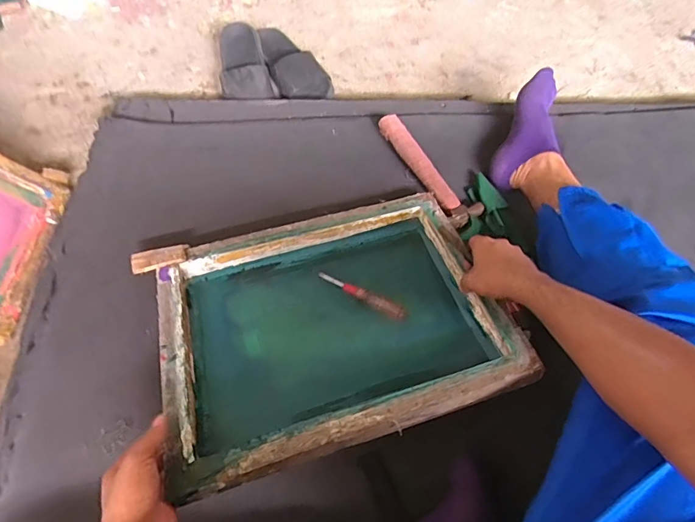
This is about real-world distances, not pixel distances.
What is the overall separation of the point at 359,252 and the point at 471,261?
0.603 feet

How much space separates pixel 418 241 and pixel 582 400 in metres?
0.336

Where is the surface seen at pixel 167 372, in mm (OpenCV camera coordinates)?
(-225, 140, 573)

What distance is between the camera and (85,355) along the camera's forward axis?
0.645 meters

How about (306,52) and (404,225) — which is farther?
(306,52)

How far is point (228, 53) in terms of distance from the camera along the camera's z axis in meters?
0.962

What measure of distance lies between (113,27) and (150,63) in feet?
0.477

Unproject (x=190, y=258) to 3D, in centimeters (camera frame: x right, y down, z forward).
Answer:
(-23.8, -0.3, 69.2)

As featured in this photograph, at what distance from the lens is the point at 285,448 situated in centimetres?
50.4

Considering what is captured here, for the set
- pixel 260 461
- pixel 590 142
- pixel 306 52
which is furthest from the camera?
pixel 306 52

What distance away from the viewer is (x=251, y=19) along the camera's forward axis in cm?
107.1

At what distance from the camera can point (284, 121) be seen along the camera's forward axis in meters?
0.868

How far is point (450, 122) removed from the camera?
88.7 centimetres

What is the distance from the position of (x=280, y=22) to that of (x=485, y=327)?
87.8cm

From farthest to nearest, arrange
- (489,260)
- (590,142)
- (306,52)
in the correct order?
(306,52), (590,142), (489,260)

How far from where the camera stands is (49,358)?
63.4cm

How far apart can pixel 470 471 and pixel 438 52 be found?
89.7 cm

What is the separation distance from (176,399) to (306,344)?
0.177 metres

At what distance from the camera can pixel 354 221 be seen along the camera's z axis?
0.731m

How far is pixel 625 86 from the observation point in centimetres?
99.5

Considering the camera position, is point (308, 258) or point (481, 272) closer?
point (481, 272)

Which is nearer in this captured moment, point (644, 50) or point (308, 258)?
point (308, 258)

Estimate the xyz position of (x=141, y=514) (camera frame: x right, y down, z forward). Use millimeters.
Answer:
(-191, 236, 425)
